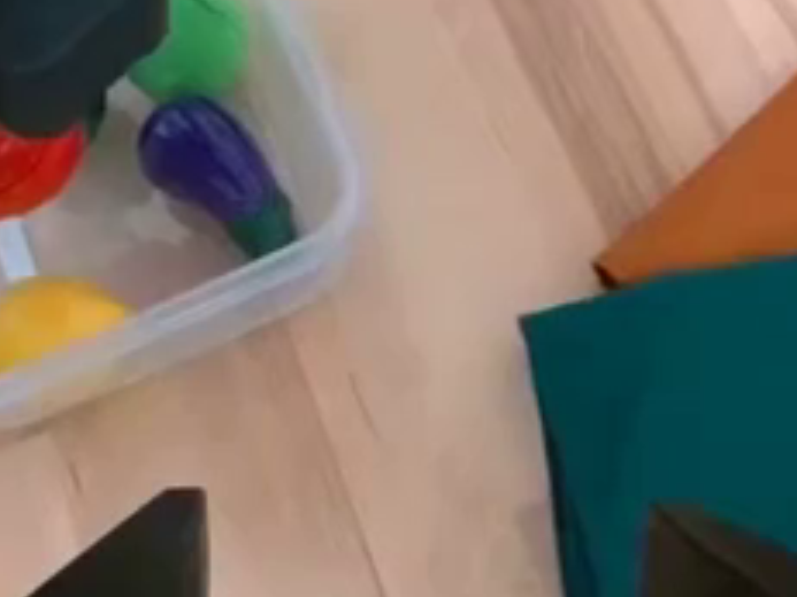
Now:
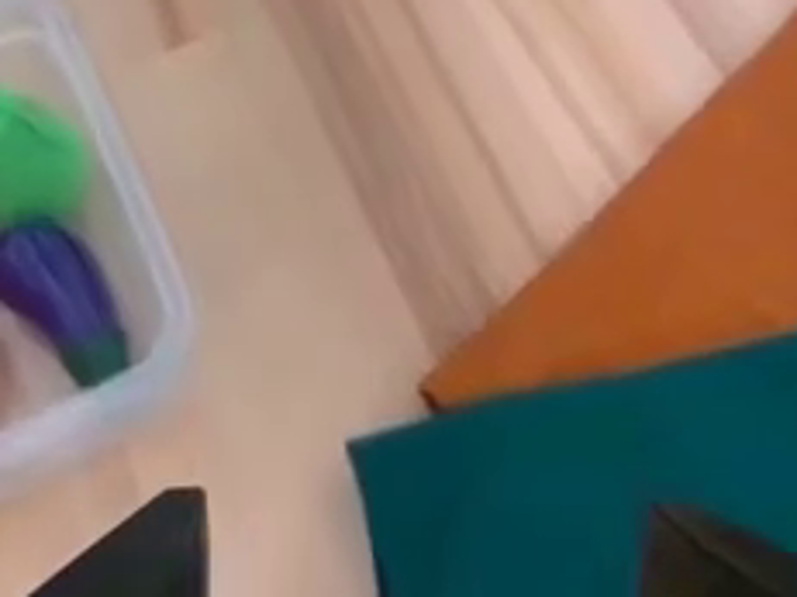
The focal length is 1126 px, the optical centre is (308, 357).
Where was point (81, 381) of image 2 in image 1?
[246, 253]
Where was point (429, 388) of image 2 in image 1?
[603, 264]
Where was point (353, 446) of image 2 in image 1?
[524, 322]
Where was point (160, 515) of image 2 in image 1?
on the gripper
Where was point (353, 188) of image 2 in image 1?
[521, 60]
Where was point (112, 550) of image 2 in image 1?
on the gripper
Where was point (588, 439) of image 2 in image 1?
[774, 318]
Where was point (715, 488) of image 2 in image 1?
out of view
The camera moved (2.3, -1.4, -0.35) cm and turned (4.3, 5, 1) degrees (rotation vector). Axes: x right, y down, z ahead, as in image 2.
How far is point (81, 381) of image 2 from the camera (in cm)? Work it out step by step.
In image 1: (246, 253)
Lens distortion: small
Corrected for the turn = (246, 253) rotated by (-4.3, -5, -1) degrees = (146, 339)
Disparity in x = 146 - 81 = 65 px
Pixels from centre = 146 - 308 = -162 px
Depth = (focal length * move right - pixels from centre * move ahead) / disparity = (1126 * 2.3 - (-162) * (-0.35)) / 65 = (2589.8 - 56.7) / 65 = 2533.1 / 65 = 39.0 cm
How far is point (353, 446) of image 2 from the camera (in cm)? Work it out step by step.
In image 1: (524, 322)
Lens distortion: small
Corrected for the turn = (524, 322) rotated by (-4.3, -5, -1) degrees = (424, 404)
Disparity in x = 424 - 353 = 71 px
Pixels from centre = 424 - 308 = 116 px
Depth = (focal length * move right - pixels from centre * move ahead) / disparity = (1126 * 2.3 - 116 * (-0.35)) / 71 = (2589.8 - (-40.6)) / 71 = 2630.4 / 71 = 37.0 cm
